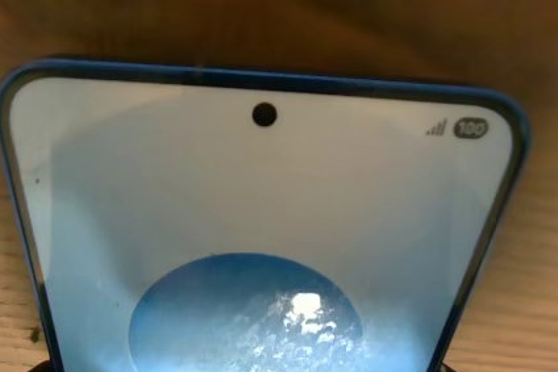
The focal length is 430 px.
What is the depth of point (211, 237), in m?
0.068
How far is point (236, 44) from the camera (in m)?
0.067
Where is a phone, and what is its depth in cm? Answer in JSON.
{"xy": [259, 209], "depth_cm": 6.6}
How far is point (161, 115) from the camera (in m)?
0.061
